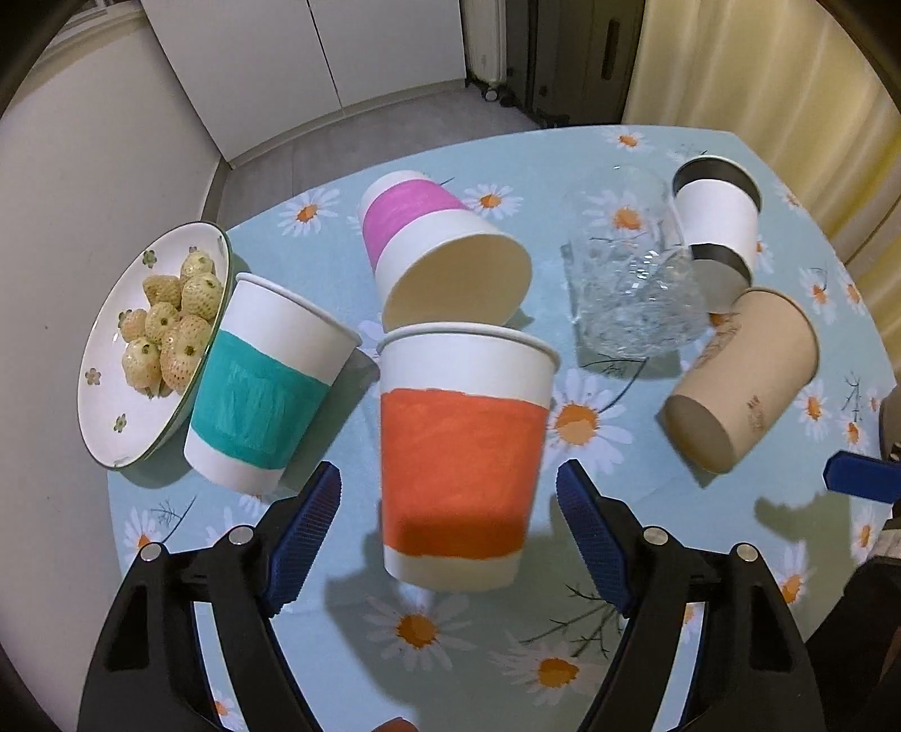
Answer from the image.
[request] Splitting the photo down the middle, which half would be wrong to throw away if the teal-banded cup at (280, 352) is needed, left or right?
[reply] left
[request] If the centre marker had to be moved to sit on the teal-banded cup at (280, 352), should the marker go left or right?
[reply] left
[request] Seen from the reverse side of a transparent slide of this photo, which side of the orange-banded cup at (464, 389) is the brown paper cup at (724, 418) on: left or right?
[reply] left
[request] After rotating the frame by 180°, which direction from the orange-banded cup at (464, 389), left or right, would you look to find the brown paper cup at (724, 418)?
[reply] left
